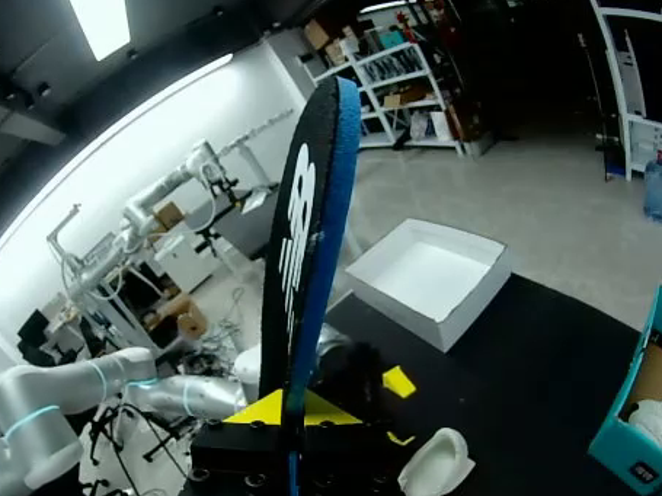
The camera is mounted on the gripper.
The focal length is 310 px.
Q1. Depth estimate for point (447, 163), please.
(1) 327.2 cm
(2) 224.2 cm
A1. (1) 327.2 cm

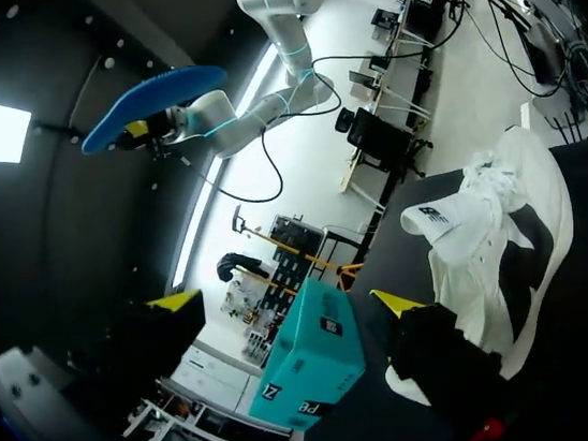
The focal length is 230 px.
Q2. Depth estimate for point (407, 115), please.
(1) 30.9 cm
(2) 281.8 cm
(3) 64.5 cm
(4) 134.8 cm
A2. (2) 281.8 cm

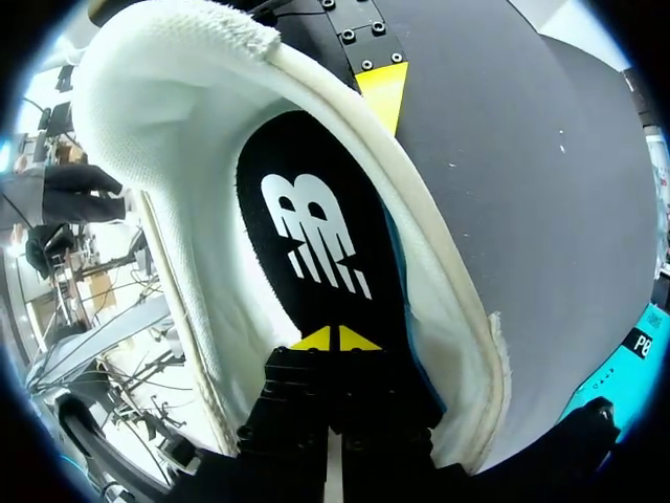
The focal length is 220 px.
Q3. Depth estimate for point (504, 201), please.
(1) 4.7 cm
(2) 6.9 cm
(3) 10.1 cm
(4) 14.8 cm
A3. (3) 10.1 cm

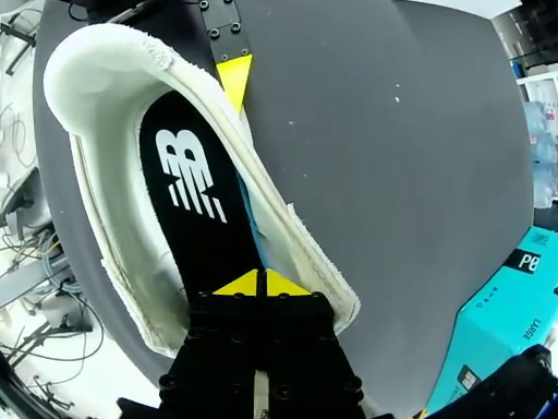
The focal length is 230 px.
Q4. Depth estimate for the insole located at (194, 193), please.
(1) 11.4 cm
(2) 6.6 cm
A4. (1) 11.4 cm

